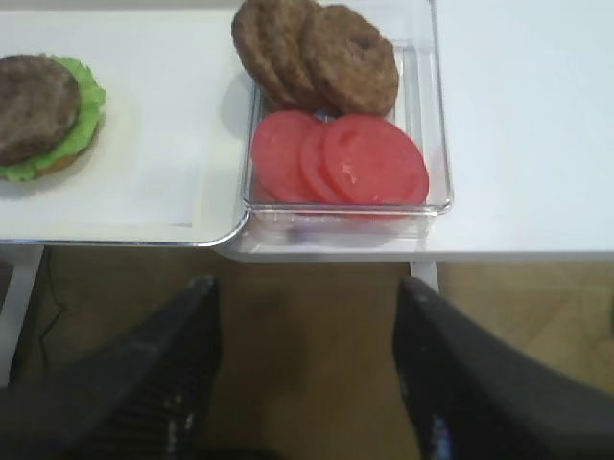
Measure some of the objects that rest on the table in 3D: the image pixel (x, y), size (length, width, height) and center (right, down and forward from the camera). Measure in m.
clear plastic container: [417, 111], [0.196, 0.143, 0.049], [0.034, -0.093, 0.348] m

